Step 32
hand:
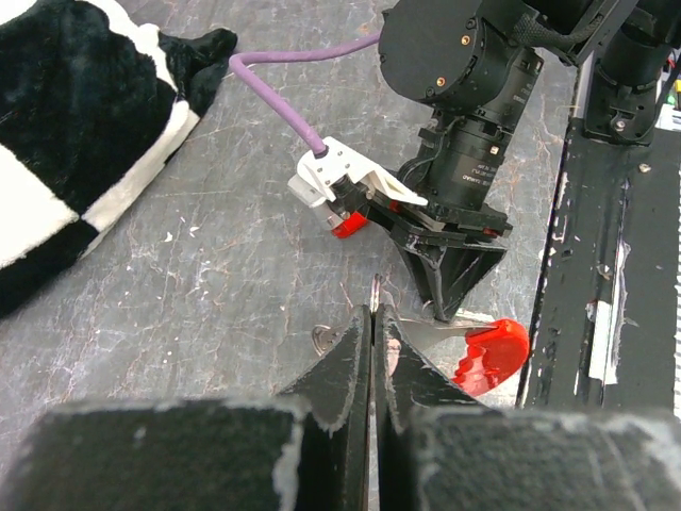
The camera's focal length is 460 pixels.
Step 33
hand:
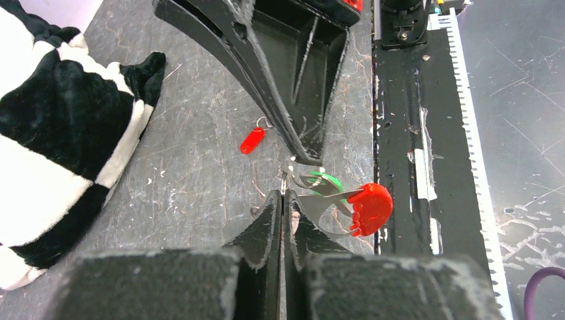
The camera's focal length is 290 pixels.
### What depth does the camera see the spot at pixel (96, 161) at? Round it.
42 centimetres or so.

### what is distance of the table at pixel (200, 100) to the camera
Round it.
It's roughly 52 centimetres from the lens.

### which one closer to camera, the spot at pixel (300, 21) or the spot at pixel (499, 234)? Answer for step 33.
The spot at pixel (300, 21) is closest.

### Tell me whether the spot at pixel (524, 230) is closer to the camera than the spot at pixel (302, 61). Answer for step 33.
No

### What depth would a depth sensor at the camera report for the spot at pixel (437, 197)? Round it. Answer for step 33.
Its depth is about 35 centimetres.

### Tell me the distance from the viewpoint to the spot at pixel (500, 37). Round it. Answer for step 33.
Estimated at 43 centimetres.

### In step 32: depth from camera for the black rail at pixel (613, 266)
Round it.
Depth: 40 centimetres.

